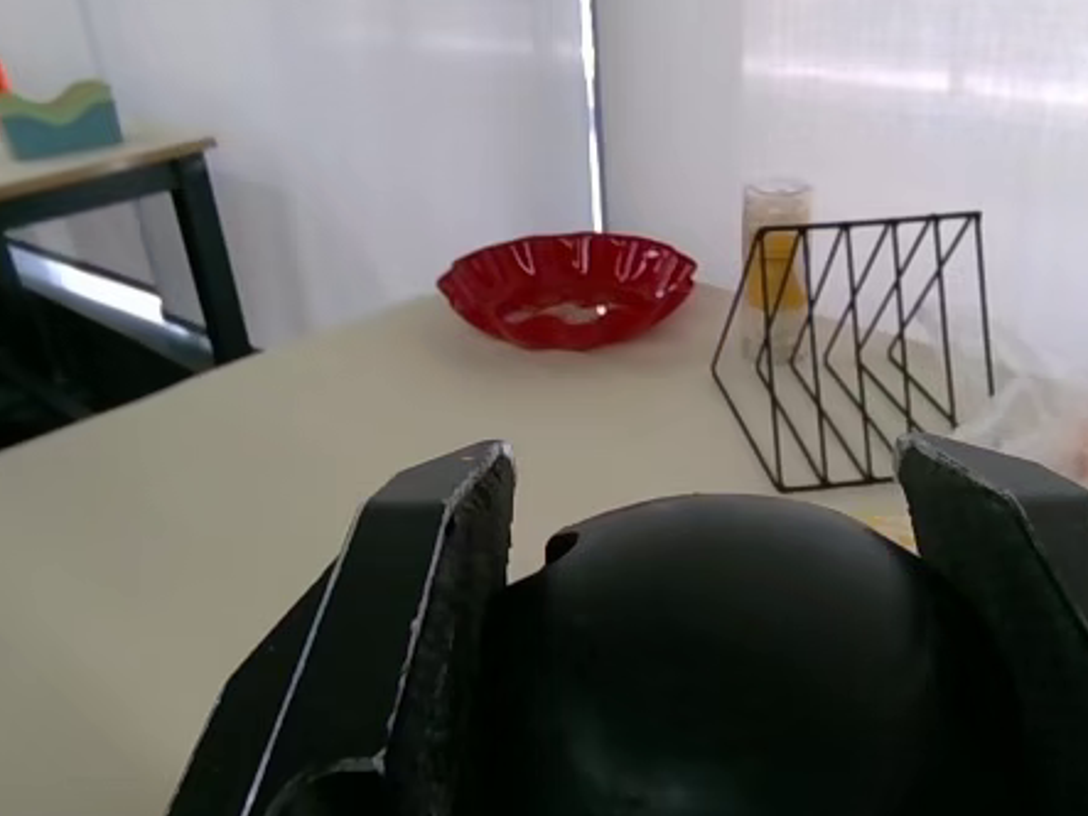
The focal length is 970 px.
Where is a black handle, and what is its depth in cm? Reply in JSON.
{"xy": [735, 726], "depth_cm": 6.6}
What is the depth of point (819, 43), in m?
0.872
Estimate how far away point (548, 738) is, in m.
0.070
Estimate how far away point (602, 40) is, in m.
1.045
